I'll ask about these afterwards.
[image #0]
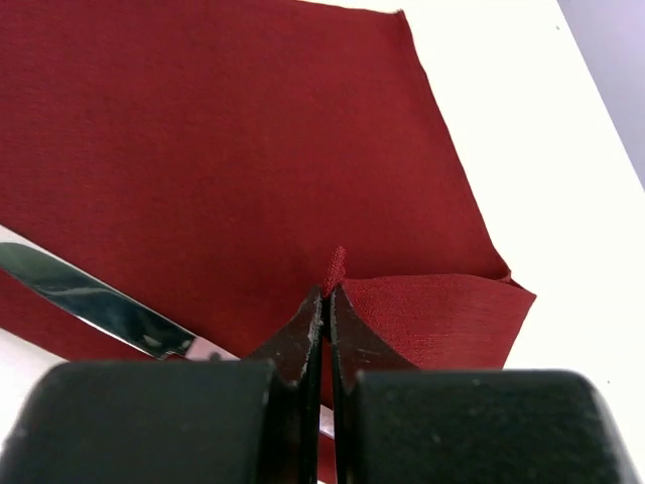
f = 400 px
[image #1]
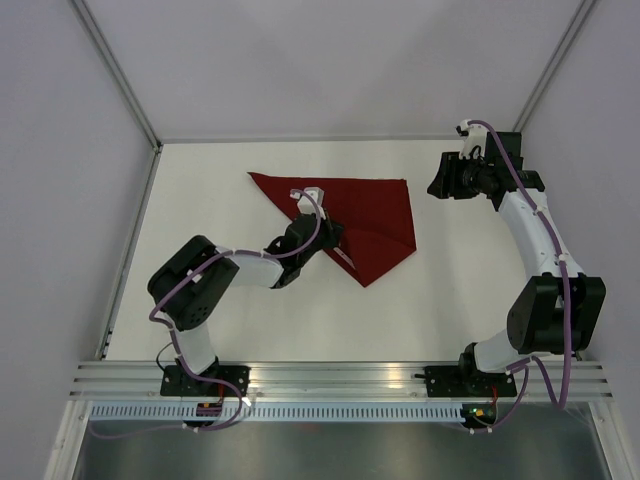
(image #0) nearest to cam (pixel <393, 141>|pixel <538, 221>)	pixel <393, 141>
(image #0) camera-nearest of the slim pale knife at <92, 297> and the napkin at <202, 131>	the slim pale knife
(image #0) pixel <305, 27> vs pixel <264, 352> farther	pixel <305, 27>
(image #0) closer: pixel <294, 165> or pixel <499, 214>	pixel <294, 165>
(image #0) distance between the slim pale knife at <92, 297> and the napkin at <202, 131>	11 centimeters
